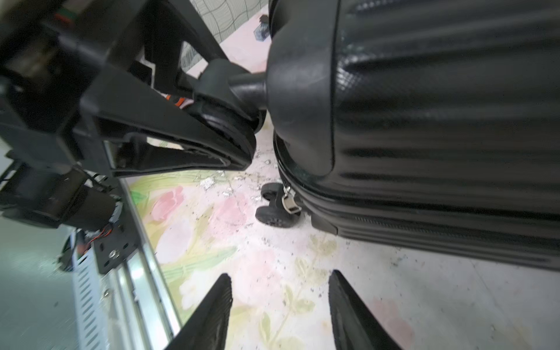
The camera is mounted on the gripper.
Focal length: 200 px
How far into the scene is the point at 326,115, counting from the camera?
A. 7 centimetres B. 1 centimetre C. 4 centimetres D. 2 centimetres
A
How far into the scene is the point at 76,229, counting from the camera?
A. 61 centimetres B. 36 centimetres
B
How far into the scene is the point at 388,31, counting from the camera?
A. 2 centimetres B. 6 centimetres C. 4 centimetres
B
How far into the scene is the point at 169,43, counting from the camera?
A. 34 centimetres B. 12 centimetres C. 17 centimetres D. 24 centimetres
B
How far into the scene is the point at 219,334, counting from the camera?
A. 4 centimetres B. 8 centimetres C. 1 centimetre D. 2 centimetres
B
